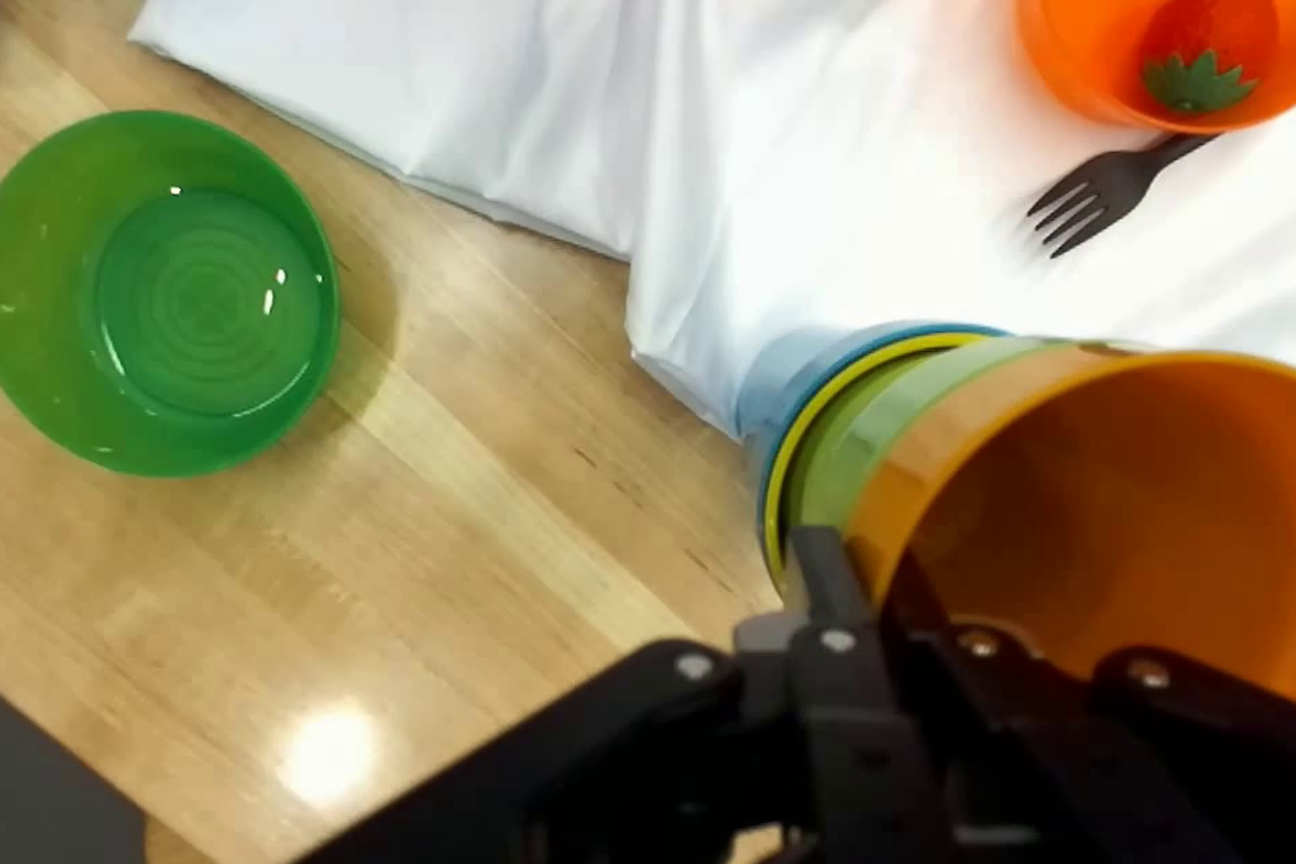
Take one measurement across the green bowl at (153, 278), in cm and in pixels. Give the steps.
True span ≈ 12.0 cm
Edges: (29, 420), (280, 169)
Span in pixels = sqrt((280 - 29)^2 + (420 - 169)^2) = 355 px
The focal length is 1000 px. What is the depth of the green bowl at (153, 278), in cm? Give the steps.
Depth = focal length * true span / span in pixels = 1000 * 12.0 / 355 = 33.8 cm
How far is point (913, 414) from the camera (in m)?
0.164
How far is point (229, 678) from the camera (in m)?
0.400
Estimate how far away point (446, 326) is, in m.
0.383
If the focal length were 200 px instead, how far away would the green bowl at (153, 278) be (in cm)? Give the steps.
Depth = focal length * true span / span in pixels = 200 * 12.0 / 355 = 6.8 cm
